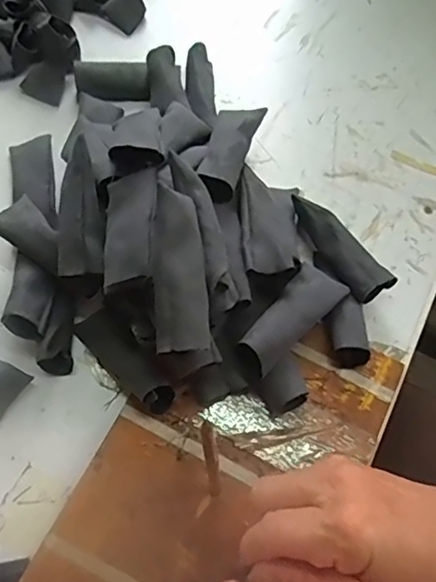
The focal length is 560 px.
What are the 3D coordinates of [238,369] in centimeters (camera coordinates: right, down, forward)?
(1.5, 5.9, 41.9)

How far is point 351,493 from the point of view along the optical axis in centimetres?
25.2

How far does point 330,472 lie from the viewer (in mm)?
264

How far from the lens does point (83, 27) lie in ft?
1.988

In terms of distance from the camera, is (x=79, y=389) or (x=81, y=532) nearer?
(x=81, y=532)

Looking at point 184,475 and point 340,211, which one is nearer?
point 184,475

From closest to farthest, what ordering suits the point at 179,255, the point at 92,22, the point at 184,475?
1. the point at 179,255
2. the point at 184,475
3. the point at 92,22

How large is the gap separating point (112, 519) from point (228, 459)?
0.300 ft

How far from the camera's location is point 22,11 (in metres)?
0.573

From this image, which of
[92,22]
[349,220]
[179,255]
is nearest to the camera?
[179,255]

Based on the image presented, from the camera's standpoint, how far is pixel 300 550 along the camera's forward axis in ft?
0.814

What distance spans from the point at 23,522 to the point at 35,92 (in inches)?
16.00

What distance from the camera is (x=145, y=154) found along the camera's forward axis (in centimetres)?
39.6

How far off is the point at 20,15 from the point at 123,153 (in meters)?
0.286

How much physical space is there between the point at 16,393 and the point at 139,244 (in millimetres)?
161

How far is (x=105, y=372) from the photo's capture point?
44.3 cm

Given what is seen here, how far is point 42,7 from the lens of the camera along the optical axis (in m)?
0.580

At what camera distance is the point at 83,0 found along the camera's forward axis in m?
0.602

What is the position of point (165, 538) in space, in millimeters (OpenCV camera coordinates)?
(-36, 170, 383)

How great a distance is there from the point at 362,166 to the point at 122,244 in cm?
27.6

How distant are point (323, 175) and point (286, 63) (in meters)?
0.147

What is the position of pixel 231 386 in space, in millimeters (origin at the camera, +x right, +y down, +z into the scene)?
(10, 72, 426)

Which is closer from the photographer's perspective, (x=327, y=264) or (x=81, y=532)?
(x=81, y=532)
